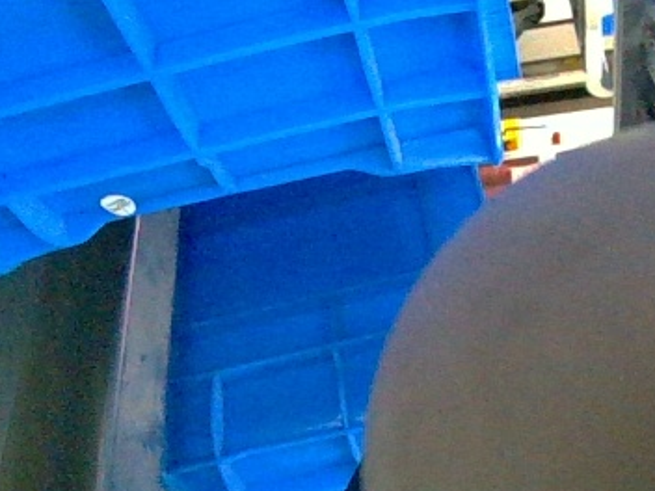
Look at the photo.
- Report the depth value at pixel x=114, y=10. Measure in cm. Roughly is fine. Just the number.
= 16
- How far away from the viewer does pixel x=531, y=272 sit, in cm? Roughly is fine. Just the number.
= 7
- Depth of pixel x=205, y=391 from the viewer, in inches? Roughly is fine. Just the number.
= 12
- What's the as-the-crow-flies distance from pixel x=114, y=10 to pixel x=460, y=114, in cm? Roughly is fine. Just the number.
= 9
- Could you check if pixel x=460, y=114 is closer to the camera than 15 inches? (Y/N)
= Y
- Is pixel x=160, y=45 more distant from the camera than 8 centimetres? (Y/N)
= Y
